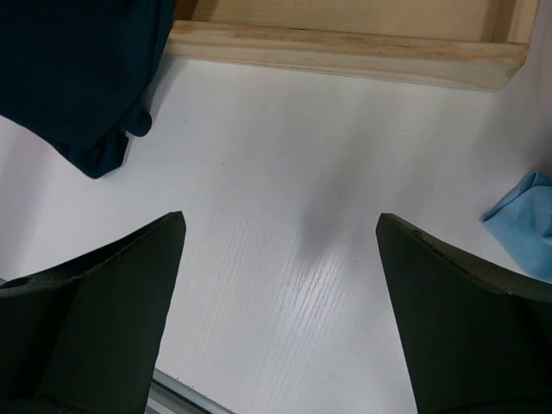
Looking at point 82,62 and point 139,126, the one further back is point 139,126.
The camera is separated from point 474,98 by 30 cm.
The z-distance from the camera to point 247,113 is 36 cm.
